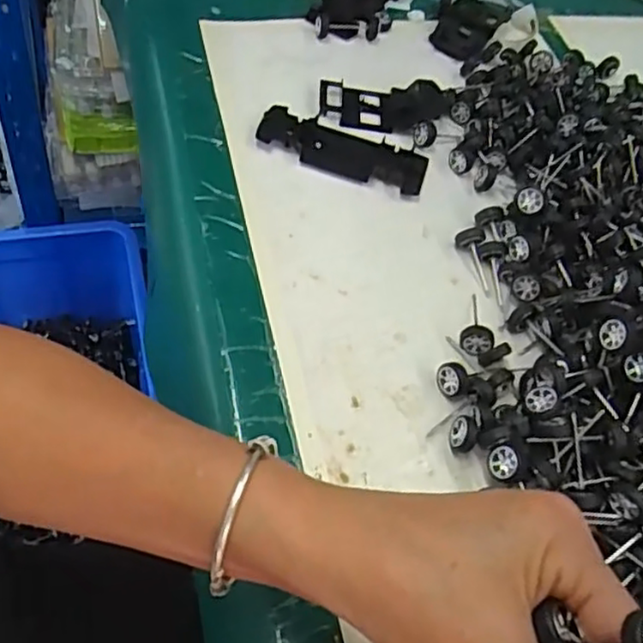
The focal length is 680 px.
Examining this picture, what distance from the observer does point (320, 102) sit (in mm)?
518

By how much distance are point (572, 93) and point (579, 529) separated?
17.73 inches

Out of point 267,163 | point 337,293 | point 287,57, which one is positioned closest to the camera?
point 337,293

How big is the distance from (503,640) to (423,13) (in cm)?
55.3

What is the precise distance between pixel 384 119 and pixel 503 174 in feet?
0.33

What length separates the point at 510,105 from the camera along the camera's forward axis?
0.55m

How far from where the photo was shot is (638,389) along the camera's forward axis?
1.270 feet

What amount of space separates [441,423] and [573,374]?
80mm

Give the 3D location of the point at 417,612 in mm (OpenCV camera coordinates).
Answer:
(29, 90, 217)

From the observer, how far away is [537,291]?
445 millimetres

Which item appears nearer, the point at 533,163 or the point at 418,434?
the point at 418,434

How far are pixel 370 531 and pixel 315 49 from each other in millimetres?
445

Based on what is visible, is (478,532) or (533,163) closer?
(478,532)

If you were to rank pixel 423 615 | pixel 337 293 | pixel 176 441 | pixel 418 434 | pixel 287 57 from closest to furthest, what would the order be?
pixel 423 615 < pixel 176 441 < pixel 418 434 < pixel 337 293 < pixel 287 57

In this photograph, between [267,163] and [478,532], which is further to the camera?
[267,163]

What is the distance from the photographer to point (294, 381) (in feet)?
1.29

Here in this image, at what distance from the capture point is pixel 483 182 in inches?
19.98

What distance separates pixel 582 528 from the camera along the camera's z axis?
22.8cm

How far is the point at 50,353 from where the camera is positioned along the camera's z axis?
29.1 centimetres

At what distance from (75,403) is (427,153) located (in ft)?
1.12

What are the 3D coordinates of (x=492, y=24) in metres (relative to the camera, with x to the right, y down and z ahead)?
(0.154, -0.268, 0.614)

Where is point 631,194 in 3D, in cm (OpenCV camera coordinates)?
(21.8, -9.0, 49.2)

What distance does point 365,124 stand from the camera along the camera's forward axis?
52.4 cm
